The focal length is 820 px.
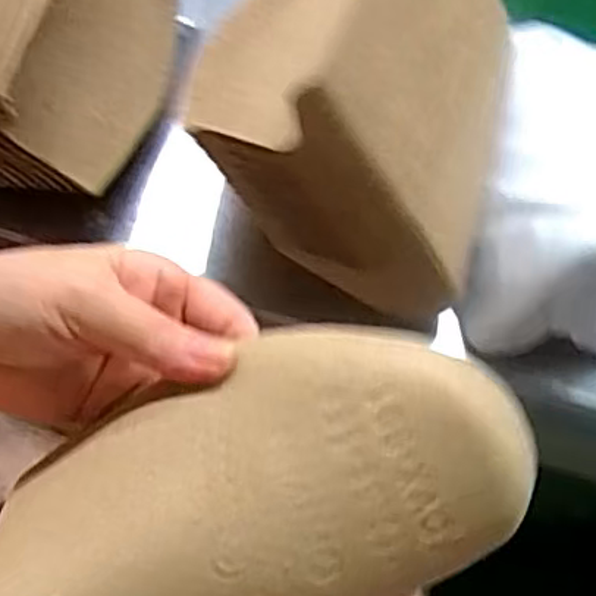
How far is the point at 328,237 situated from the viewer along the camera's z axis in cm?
42.0

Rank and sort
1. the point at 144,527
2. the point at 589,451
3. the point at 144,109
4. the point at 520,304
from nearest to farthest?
the point at 144,527, the point at 520,304, the point at 144,109, the point at 589,451

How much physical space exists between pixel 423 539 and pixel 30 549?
0.429ft

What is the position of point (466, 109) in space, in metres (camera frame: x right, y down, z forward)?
(0.083, -0.092, 0.422)

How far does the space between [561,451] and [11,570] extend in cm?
78.5

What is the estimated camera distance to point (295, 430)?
0.891ft

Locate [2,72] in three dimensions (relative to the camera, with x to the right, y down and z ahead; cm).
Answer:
(-14.0, -10.5, 39.6)

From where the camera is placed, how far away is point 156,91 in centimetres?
51.3

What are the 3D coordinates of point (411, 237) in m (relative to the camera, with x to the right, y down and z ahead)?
(0.055, -0.028, 0.403)

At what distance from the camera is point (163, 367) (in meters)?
0.288

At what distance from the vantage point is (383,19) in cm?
39.6

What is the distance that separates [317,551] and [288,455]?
33 mm

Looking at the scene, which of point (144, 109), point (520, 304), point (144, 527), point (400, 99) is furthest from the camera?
point (144, 109)

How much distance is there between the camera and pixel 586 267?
0.403 meters

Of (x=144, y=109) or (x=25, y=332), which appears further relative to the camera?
(x=144, y=109)

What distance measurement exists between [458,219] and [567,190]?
0.218ft

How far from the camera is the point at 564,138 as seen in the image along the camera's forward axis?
0.464 meters

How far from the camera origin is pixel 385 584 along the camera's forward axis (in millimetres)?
271

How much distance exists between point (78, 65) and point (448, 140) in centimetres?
22.4

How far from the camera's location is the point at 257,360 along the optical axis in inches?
11.57

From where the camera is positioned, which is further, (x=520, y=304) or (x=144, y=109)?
(x=144, y=109)

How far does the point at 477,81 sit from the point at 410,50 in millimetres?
54

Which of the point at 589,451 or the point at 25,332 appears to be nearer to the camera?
the point at 25,332
